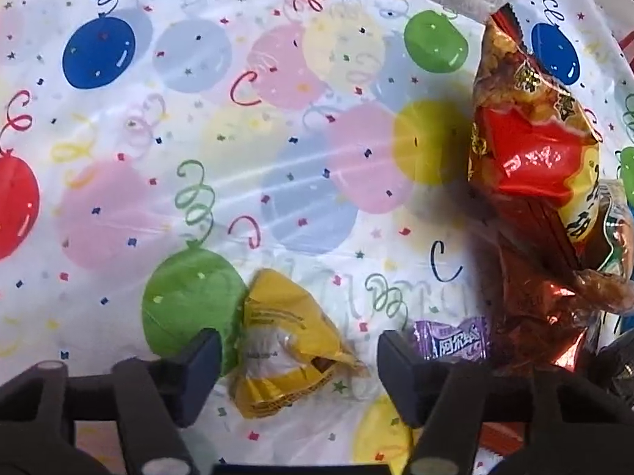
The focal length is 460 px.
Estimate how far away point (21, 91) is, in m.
0.184
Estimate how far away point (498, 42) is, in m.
0.164
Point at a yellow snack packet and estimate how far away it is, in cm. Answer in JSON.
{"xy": [292, 350], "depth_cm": 13.8}
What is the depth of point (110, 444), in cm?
15.6
